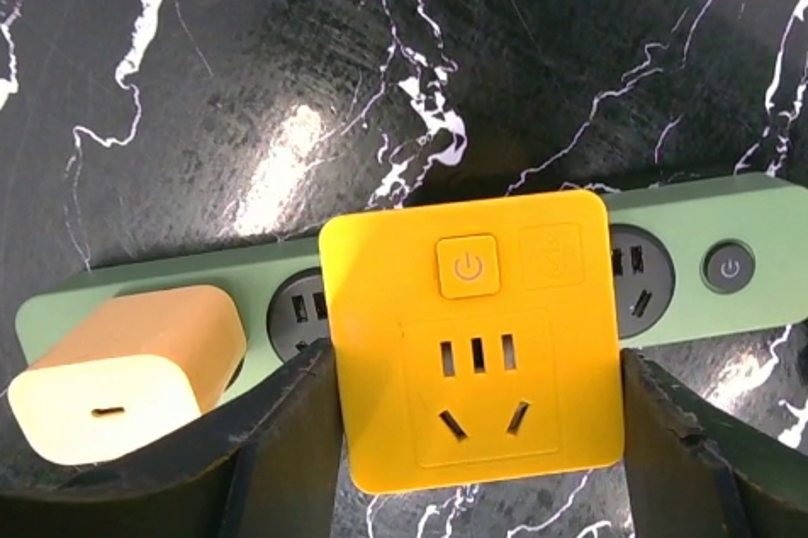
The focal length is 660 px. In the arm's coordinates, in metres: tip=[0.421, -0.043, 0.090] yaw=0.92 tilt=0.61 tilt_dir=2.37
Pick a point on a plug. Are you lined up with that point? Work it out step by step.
Plug: at (472, 309)
Going straight down, the gripper lands at: (488, 368)
Error right in the picture ≈ -0.004 m
Error up in the picture ≈ 0.017 m
Picture right, in the arm's axes = (cos(yaw), sin(yaw)) = (cos(0.92), sin(0.92)) = (0.606, 0.796)
Picture up, in the arm's axes = (-sin(yaw), cos(yaw)) = (-0.796, 0.606)
Move = error right × picture right + error up × picture up = -0.004 × (0.606, 0.796) + 0.017 × (-0.796, 0.606) = (-0.016, 0.007) m
Goal = tip + move = (0.421, -0.043) + (-0.016, 0.007) = (0.405, -0.036) m
Length of the move = √((-0.016)² + 0.007²) = 0.017 m
Lined up (within 0.02 m)? 0.017 < 0.02, so yes
